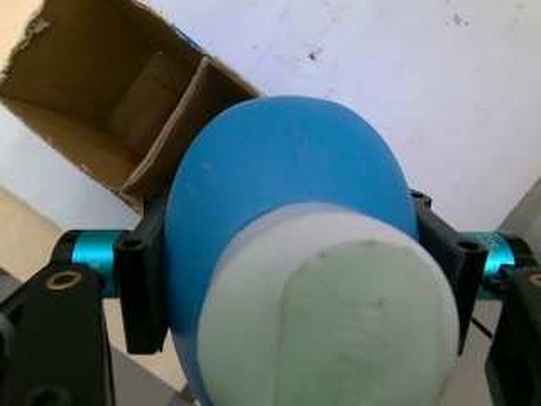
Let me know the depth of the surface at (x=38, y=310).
around 62 millimeters
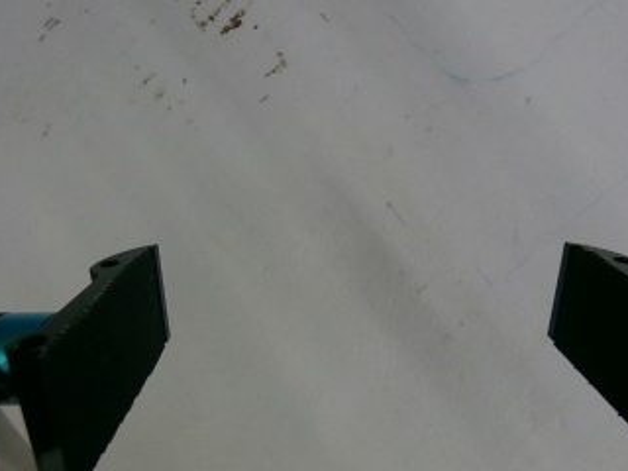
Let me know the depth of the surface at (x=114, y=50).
around 231 millimeters
